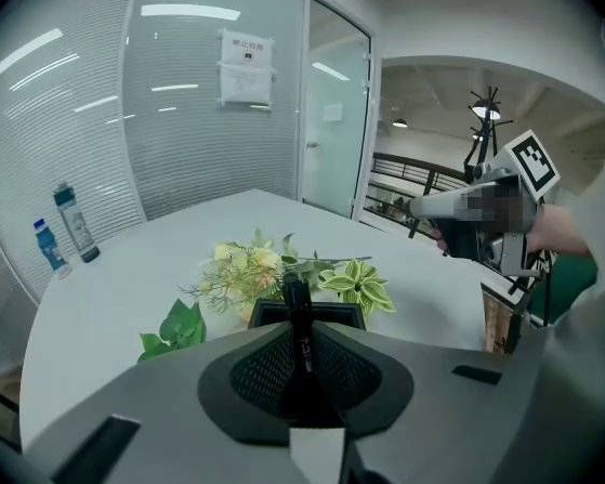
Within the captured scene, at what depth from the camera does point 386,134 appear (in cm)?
434.3

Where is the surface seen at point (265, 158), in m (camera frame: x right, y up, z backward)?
(-0.250, 0.569, -1.022)

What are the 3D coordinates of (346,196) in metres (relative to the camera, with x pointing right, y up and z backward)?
(0.570, 0.585, -2.009)

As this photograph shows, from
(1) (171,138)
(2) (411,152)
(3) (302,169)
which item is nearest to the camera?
(1) (171,138)

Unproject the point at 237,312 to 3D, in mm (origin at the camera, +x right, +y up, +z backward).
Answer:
(-85, -93, -196)

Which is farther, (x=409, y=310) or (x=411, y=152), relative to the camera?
(x=411, y=152)

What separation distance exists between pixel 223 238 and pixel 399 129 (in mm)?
5974

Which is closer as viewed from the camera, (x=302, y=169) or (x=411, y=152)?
(x=302, y=169)

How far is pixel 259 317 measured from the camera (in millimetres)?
121

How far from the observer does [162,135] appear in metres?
0.585

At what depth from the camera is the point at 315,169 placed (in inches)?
85.88

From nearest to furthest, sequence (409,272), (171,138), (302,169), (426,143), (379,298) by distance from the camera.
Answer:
(379,298)
(409,272)
(171,138)
(302,169)
(426,143)

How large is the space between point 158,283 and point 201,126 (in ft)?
2.834

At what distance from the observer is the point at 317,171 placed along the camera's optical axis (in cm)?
216.7

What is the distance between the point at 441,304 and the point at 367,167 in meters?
1.823

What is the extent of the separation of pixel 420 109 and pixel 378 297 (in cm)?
602.0

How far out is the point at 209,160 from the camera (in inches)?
31.70

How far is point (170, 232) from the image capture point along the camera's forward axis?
0.447 m

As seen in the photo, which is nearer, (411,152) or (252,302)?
(252,302)

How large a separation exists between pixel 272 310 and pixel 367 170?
1.993m

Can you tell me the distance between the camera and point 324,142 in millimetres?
1899

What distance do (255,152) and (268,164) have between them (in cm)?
12.7

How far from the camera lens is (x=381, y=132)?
14.451 feet
